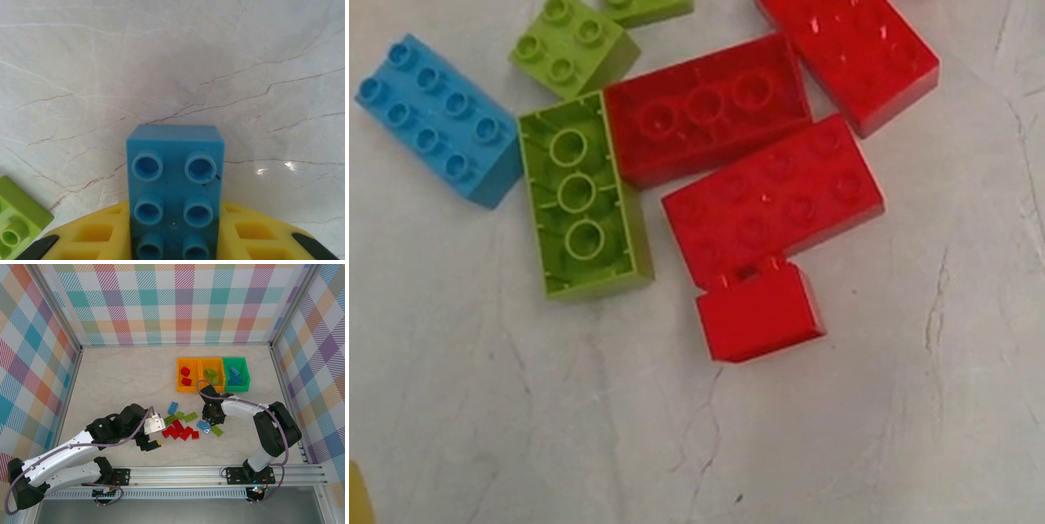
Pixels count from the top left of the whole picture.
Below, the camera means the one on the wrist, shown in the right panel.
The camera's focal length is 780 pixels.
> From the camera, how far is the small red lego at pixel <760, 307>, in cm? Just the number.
22.5
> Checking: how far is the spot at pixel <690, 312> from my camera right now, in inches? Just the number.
10.3
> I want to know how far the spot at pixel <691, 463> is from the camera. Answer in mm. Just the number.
254
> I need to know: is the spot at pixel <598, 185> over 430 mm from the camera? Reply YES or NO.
NO
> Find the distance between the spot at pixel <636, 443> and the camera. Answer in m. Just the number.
0.260
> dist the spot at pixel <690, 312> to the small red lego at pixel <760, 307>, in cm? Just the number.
4.2
